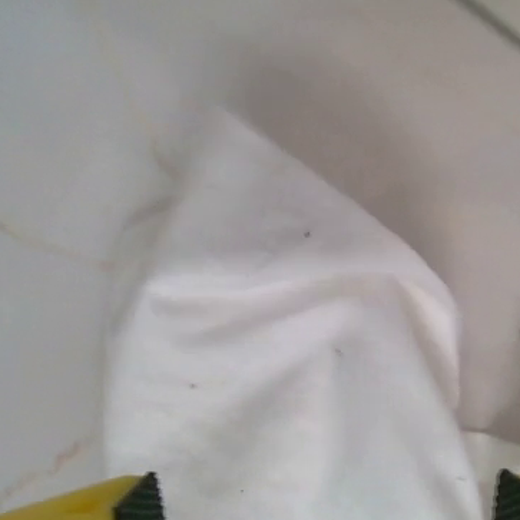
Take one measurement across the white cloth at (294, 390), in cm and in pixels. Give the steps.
Physical size ≈ 13.6 cm
Edge pixels: (106, 424), (457, 361)
Size in the image = sqrt((457 - 106)^2 + (424 - 361)^2) = 357 px
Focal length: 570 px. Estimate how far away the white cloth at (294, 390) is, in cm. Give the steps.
Distance from the camera = focal length * physical size / size in the image = 570 * 13.6 / 357 = 21.7 cm
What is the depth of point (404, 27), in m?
0.225
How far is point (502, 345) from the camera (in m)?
0.232
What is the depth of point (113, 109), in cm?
20.2
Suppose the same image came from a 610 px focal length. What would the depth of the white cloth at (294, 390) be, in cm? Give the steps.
Distance from the camera = focal length * physical size / size in the image = 610 * 13.6 / 357 = 23.2 cm
